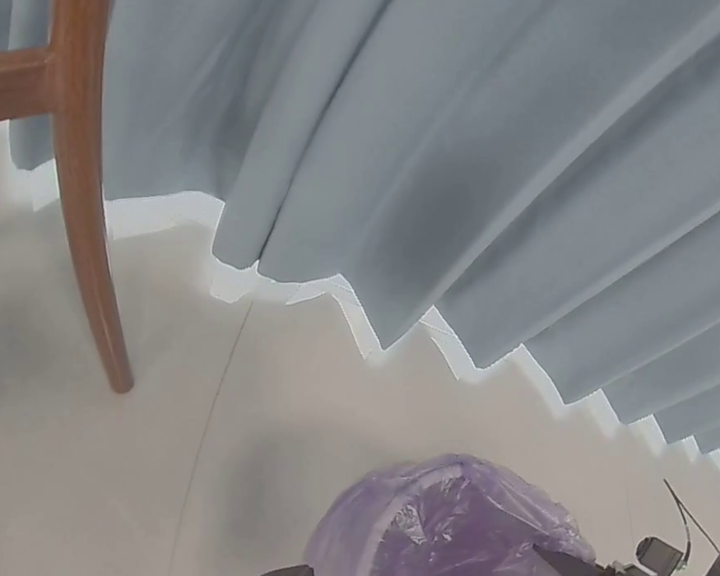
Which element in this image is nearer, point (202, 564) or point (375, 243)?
point (202, 564)

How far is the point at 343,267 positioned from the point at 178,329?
249 mm

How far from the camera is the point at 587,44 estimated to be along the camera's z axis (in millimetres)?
330

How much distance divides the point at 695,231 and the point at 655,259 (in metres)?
0.075

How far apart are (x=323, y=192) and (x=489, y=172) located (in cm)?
18.4

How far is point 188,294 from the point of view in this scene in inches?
23.16

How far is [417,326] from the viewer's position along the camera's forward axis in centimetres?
72.3

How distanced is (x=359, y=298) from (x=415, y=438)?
22.6 cm

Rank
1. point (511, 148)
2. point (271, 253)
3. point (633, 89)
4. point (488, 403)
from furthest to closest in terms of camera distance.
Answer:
1. point (488, 403)
2. point (271, 253)
3. point (511, 148)
4. point (633, 89)

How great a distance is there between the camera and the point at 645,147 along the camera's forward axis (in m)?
0.408

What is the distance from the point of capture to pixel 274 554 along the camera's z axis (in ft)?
1.452

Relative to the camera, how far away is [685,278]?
50.0cm

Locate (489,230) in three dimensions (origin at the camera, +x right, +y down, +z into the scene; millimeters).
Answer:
(133, -63, 441)

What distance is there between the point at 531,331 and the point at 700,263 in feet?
0.902

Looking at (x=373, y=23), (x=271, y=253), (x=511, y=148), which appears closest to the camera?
(x=373, y=23)

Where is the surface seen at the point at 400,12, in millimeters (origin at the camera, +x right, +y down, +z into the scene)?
(19, -225, 329)

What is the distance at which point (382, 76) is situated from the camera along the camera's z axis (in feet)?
1.238

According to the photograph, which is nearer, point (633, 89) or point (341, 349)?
point (633, 89)

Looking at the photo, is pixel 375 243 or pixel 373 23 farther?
pixel 375 243

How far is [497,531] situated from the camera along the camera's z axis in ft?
1.091

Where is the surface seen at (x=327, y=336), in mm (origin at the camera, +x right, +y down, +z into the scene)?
(-48, 70, 639)

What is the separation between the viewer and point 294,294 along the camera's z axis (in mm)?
655

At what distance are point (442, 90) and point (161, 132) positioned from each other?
32.7 cm
